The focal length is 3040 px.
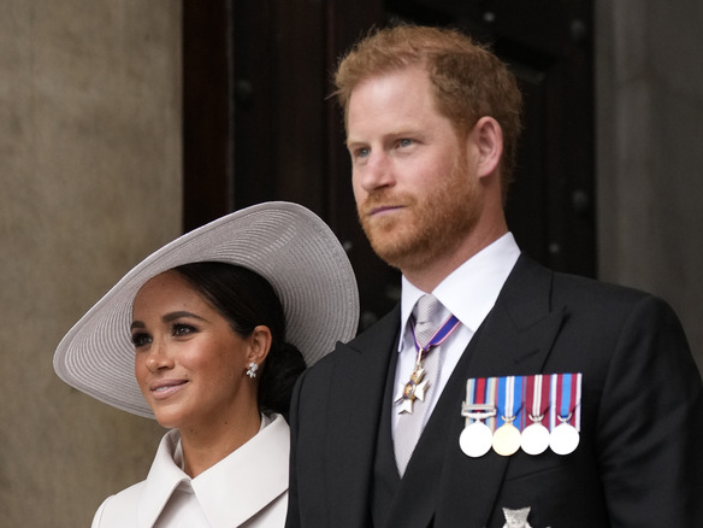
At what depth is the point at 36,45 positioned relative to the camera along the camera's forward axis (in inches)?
314

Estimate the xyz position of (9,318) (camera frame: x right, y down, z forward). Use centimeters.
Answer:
(-86, 14, 766)

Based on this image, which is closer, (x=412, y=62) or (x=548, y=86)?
(x=412, y=62)

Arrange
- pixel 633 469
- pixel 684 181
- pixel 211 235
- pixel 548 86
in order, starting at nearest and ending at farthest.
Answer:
pixel 633 469
pixel 211 235
pixel 548 86
pixel 684 181

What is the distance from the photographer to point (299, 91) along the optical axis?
8850 millimetres

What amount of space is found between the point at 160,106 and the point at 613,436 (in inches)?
158

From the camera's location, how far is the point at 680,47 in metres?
12.5

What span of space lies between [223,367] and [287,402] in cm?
41

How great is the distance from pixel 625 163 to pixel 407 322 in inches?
260

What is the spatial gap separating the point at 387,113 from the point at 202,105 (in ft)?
12.6

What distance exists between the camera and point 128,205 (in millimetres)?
8312

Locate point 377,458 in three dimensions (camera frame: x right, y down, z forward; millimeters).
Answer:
(43, 326, 5099)

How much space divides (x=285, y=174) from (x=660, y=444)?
423 cm

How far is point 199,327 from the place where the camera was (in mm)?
6722

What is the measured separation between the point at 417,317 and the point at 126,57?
3.32 metres

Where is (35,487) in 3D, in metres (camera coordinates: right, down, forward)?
(-0.80, 0.57, 7.74)

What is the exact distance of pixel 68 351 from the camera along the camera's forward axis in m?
7.24

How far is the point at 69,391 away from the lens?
7947 mm

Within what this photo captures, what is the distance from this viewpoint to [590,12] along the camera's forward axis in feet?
35.8

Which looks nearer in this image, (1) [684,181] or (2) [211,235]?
(2) [211,235]

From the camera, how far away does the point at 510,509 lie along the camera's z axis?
15.5 feet

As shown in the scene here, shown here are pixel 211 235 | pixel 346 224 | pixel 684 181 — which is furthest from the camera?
pixel 684 181

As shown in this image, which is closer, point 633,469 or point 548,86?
point 633,469
